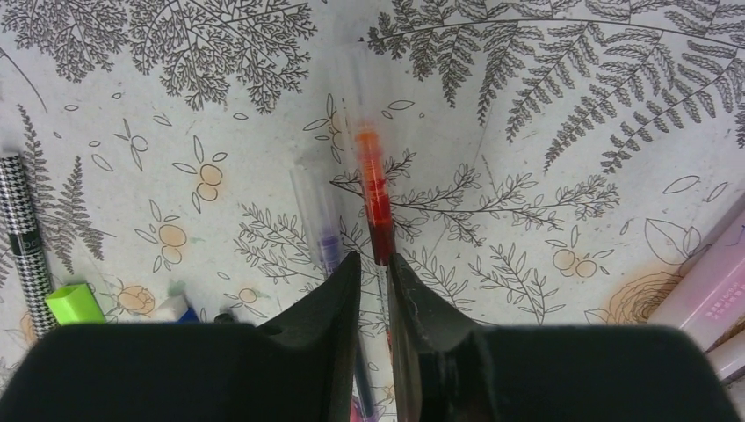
In order to align with the pink highlighter, should the arm translate left or right?
right
